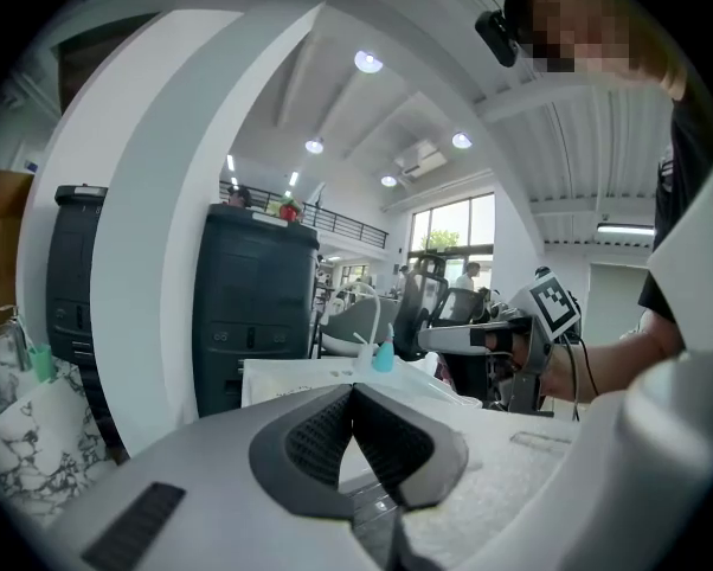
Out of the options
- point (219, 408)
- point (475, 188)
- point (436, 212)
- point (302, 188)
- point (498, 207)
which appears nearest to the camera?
point (219, 408)

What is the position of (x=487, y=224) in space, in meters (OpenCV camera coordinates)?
(3.846, -1.823, 4.494)

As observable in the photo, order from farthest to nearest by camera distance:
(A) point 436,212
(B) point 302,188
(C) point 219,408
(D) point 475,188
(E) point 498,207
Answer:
1. (A) point 436,212
2. (B) point 302,188
3. (D) point 475,188
4. (E) point 498,207
5. (C) point 219,408

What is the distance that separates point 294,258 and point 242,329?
0.36 meters

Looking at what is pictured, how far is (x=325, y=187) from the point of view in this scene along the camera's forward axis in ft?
18.75

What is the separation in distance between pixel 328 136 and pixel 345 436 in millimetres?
6378

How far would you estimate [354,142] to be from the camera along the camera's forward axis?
4.67 metres

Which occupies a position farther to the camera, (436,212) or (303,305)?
(436,212)

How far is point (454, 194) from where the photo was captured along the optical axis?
17.333 feet

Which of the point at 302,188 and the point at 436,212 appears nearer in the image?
the point at 302,188

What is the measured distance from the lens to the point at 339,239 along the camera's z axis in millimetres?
6427

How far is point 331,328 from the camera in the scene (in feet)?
3.25

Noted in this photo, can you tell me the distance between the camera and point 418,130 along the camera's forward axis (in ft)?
12.70

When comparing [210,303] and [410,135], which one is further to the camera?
[410,135]

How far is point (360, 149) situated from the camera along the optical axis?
4979 millimetres

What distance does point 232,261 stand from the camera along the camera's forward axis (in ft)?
1.93

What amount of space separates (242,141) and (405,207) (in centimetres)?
616.5

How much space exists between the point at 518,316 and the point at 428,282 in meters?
1.29

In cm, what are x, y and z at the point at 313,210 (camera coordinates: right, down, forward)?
(-148.1, -261.2, 585.4)

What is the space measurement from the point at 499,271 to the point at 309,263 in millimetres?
4871

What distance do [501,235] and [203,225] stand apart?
5.55 m

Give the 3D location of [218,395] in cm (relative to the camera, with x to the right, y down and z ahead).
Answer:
(-56.5, 44.6, 54.6)

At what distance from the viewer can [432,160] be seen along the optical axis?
4.82 m
